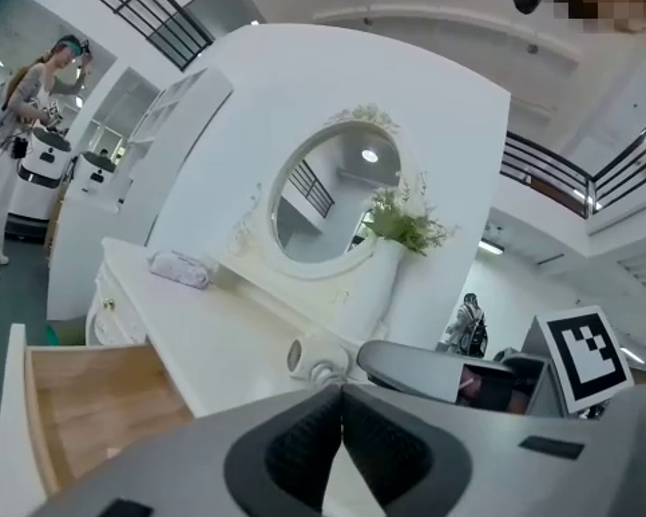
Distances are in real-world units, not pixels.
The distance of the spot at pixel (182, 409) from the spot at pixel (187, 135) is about 154.8 cm.
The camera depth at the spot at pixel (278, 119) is 91.9 cm.
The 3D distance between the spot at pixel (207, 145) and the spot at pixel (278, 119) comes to 54.6 cm.
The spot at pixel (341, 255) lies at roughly 59.7 cm from the camera.
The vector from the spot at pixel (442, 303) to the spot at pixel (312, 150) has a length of 75.0 cm.
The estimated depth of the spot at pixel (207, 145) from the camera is 112.9 cm.
